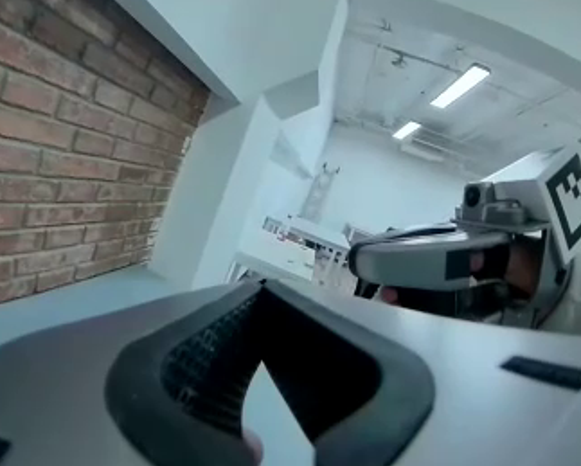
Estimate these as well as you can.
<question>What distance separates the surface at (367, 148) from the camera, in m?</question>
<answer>Estimated at 5.339 m.</answer>
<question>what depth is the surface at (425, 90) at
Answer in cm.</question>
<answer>Its depth is about 340.2 cm.</answer>
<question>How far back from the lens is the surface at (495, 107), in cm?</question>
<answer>About 314.1 cm from the camera.</answer>
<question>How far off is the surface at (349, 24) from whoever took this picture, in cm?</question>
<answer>I'd say 234.4 cm.</answer>
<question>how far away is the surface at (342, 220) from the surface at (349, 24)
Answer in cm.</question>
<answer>It comes to 385.3 cm.</answer>
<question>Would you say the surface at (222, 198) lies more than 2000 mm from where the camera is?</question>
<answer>no</answer>
